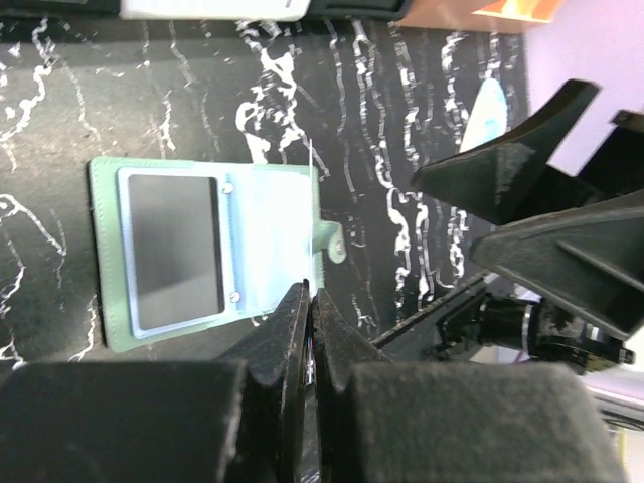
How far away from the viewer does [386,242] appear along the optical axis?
1.228ft

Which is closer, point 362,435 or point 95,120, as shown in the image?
point 362,435

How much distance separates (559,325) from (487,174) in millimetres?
250

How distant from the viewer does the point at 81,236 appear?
0.20m

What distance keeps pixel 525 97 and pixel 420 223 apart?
0.35 metres

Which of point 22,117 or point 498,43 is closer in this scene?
point 22,117

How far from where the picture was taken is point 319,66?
311 mm

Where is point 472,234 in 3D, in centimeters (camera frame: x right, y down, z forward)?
(19.7, -1.2, 49.1)

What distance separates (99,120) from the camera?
0.21m

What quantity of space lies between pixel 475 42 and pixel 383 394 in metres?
0.56

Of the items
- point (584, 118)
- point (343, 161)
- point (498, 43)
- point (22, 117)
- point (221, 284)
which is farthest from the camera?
point (584, 118)

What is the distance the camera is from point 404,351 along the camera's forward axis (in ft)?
1.32

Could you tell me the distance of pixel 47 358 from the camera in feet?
0.63

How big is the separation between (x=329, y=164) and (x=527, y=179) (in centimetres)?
14.5

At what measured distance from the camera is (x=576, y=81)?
23.9cm

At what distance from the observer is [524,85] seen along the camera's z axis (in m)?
0.60

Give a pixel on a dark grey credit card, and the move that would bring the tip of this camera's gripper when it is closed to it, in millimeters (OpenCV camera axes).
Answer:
(176,244), offset (-78, -19, 78)

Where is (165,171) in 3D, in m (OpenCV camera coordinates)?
(-0.086, -0.042, 0.227)

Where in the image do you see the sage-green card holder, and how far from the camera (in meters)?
(272,216), 0.275 meters
